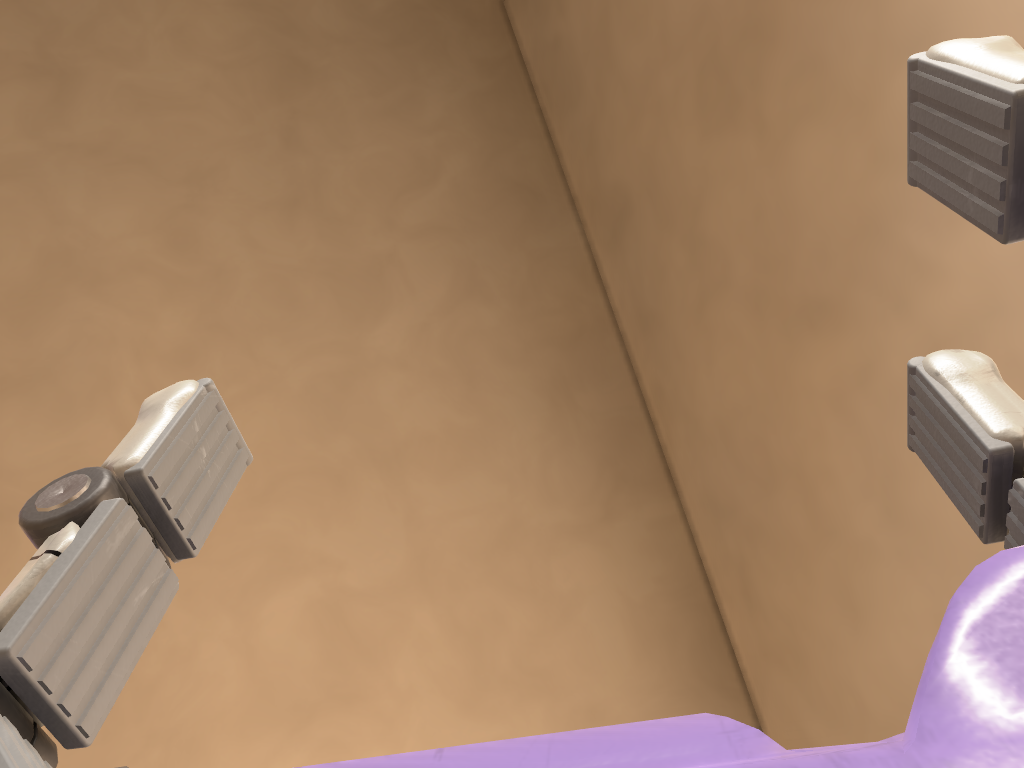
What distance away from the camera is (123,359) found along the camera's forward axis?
3452 millimetres

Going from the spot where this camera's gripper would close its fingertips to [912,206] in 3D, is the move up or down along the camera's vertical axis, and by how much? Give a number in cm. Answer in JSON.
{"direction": "up", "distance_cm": 48.5}

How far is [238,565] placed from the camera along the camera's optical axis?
321.2cm

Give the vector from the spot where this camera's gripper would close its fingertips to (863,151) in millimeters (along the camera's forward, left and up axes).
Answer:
(2148, -1027, 677)

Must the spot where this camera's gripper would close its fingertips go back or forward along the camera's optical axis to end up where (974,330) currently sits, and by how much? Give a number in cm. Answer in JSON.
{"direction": "forward", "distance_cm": 189.5}

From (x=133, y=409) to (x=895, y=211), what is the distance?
3021 millimetres

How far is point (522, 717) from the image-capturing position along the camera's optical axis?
3207mm

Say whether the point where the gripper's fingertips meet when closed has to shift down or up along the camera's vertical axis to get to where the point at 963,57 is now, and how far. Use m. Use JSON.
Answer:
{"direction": "up", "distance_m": 0.038}

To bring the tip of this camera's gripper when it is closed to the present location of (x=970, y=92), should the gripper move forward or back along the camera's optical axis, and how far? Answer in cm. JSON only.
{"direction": "back", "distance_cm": 4.5}

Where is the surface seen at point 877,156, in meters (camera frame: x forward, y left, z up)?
(2.249, -1.053, 0.655)

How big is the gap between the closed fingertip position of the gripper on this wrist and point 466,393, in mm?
3591

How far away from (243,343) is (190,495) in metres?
3.662

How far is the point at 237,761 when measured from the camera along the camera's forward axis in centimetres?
293.7

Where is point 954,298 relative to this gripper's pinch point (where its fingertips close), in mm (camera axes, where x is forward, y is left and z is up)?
(1936, -1174, 222)

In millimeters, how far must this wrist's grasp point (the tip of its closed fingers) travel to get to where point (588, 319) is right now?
3925

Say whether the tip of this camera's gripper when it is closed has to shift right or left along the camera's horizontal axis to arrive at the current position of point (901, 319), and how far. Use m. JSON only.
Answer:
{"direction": "right", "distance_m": 1.124}

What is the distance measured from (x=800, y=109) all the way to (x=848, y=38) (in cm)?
27.3

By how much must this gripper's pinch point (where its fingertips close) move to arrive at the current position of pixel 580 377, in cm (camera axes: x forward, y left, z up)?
(374.7, -33.5, 2.6)

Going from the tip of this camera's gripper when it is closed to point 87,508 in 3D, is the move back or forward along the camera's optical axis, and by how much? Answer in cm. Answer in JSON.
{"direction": "back", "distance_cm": 2.6}

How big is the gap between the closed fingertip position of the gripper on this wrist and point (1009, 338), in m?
2.189
